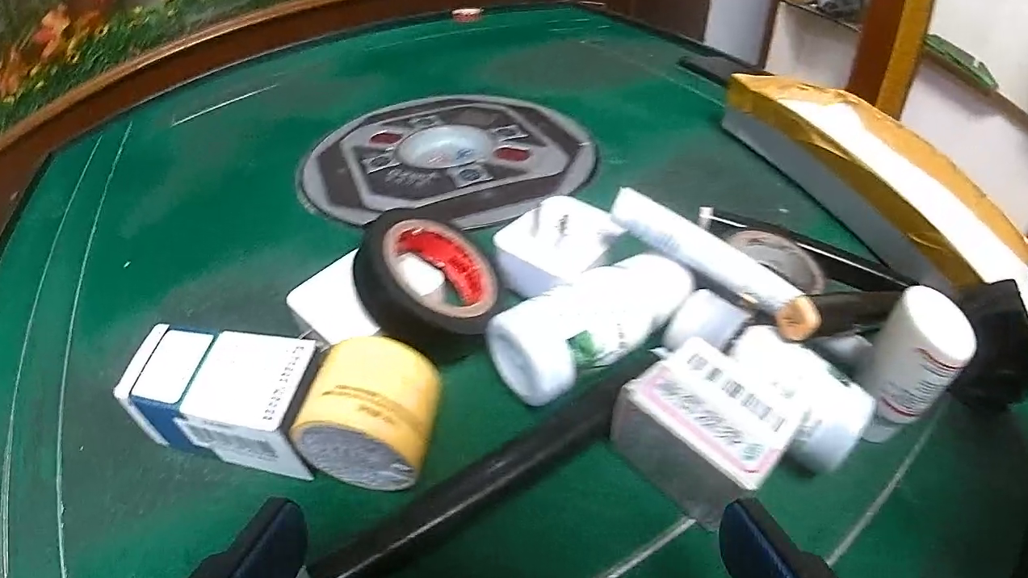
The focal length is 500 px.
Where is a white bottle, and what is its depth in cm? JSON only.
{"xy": [588, 321], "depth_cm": 14.6}
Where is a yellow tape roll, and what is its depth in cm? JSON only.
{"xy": [363, 424], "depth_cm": 11.4}
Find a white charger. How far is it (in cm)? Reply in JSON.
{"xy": [560, 237], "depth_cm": 18.1}
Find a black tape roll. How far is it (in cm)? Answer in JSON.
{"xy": [439, 328], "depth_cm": 14.6}
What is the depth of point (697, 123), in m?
0.32
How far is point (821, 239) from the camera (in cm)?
23.0
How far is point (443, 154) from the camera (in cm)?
26.7
